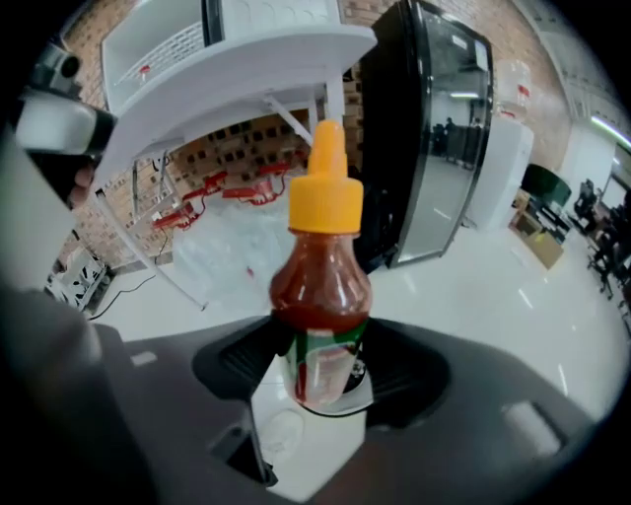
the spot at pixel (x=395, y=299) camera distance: 59 cm
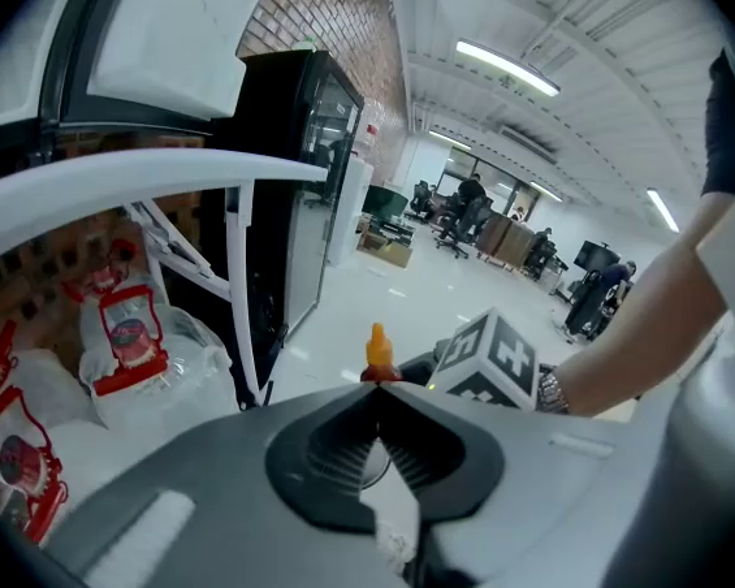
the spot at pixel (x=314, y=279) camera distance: 90 cm
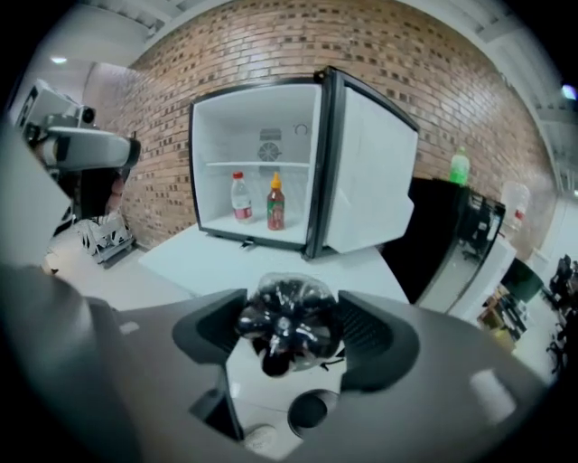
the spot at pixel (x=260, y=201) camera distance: 59 cm
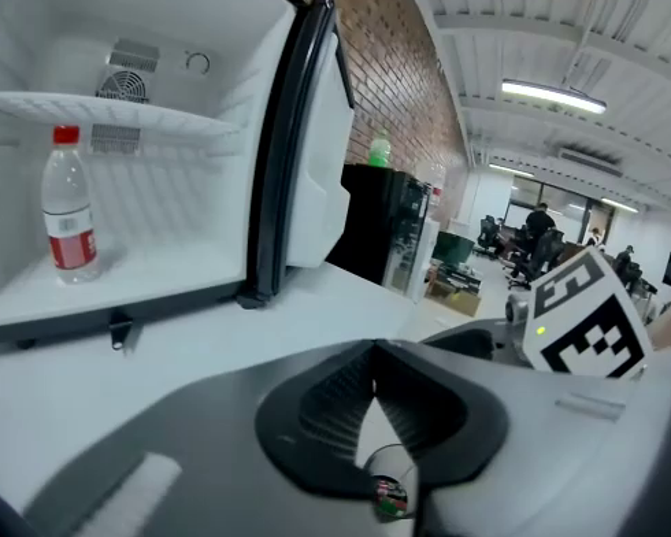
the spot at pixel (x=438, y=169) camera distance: 138 cm
